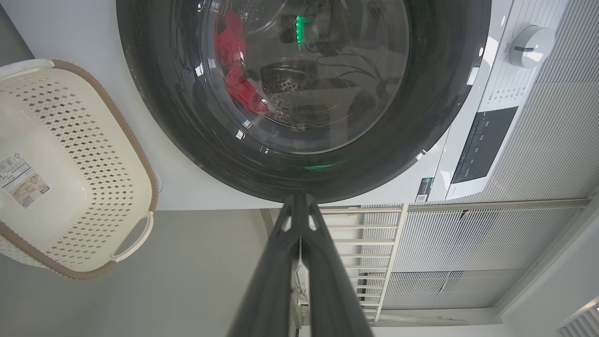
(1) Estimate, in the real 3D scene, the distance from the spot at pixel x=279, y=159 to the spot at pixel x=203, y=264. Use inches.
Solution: approx 26.4 in
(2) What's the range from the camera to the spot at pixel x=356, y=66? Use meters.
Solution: Roughly 0.351 m.
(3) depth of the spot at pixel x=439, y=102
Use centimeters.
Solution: I'd say 32.4 cm.
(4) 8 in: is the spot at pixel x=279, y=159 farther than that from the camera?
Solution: yep
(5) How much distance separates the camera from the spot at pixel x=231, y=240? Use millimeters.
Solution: The depth is 1078 mm.
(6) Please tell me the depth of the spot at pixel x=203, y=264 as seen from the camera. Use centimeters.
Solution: It's roughly 85.4 cm from the lens.
